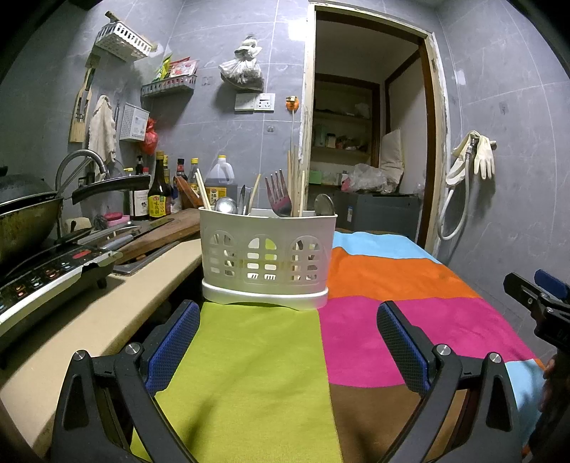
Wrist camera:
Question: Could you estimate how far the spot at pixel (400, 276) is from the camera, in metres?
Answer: 0.402 meters.

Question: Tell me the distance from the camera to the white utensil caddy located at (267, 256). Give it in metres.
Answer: 0.269 meters.

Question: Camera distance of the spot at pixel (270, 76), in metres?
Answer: 0.764 meters.

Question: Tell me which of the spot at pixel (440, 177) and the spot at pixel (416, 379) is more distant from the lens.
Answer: The spot at pixel (440, 177).

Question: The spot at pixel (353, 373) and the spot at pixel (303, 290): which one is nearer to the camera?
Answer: The spot at pixel (353, 373).

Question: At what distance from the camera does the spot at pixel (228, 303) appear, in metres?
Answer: 0.289 meters.

